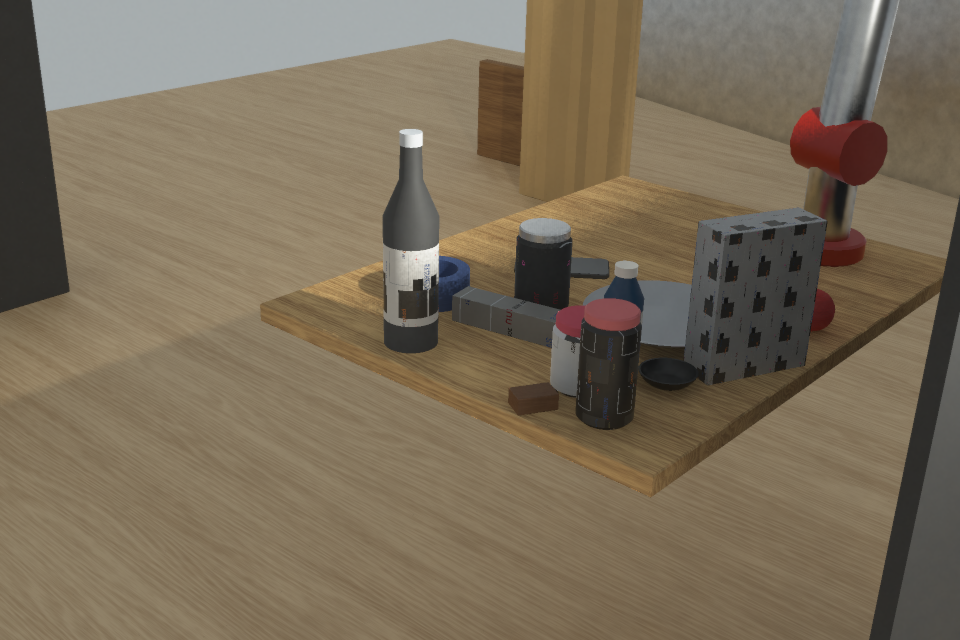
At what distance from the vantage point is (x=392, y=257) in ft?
5.017

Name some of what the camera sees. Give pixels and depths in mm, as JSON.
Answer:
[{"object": "box", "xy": [753, 293], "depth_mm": 1482}]

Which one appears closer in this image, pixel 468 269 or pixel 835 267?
pixel 468 269

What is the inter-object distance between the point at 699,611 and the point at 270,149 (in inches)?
137.56

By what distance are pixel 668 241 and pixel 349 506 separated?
100.1 centimetres

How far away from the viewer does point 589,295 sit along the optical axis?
1.718m

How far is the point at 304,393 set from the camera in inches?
120.20

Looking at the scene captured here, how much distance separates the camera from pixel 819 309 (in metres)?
1.643

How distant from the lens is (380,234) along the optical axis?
165.08 inches

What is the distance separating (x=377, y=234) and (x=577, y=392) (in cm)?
285.8

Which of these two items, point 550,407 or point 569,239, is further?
point 569,239

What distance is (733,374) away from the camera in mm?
1523

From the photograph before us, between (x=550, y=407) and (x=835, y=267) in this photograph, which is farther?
(x=835, y=267)

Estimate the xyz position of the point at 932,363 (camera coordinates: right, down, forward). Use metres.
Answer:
(0.406, 0.039, 1.029)

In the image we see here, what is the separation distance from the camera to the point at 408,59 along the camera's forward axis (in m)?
7.077

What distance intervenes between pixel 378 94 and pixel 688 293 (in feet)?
15.379

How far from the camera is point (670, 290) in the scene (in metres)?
1.763

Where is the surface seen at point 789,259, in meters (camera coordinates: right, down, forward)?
(0.400, -0.078, 1.485)
